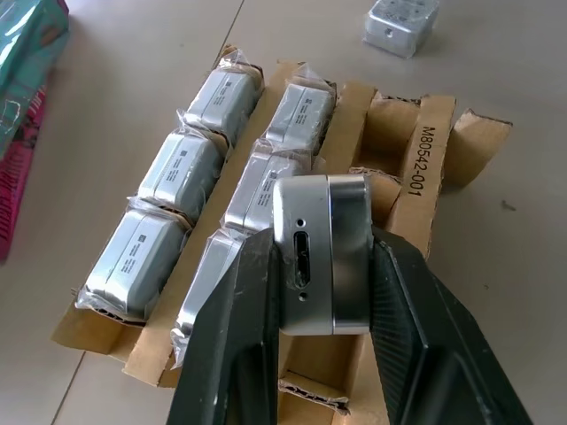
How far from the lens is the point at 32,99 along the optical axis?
0.227m

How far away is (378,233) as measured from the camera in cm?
8.9

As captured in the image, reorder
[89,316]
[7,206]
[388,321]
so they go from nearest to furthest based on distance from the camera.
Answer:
[388,321], [89,316], [7,206]

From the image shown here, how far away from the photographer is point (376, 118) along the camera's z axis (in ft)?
0.624

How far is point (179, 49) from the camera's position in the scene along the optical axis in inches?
10.54

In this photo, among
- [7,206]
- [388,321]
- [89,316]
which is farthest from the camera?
[7,206]

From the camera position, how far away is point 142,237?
0.496 ft

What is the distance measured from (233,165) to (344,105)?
0.068 meters

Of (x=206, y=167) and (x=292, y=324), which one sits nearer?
(x=292, y=324)

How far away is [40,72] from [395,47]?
0.247 m

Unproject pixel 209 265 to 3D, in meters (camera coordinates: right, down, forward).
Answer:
(-0.030, 0.021, 0.141)

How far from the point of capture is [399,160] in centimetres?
20.5

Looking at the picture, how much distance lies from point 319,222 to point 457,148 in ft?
0.460

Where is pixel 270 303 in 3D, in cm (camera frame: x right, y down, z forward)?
(-0.3, 1.7, 6.6)

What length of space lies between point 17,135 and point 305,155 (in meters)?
0.195

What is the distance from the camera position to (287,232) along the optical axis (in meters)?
0.082

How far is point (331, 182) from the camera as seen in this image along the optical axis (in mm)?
83

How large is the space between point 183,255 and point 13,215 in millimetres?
136

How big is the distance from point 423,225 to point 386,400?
93 mm

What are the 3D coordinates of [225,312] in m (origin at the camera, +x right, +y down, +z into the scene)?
(-0.011, 0.018, 0.064)

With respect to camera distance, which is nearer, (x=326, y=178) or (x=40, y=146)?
(x=326, y=178)

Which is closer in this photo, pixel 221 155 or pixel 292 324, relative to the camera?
pixel 292 324

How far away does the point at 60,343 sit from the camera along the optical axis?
0.484 feet
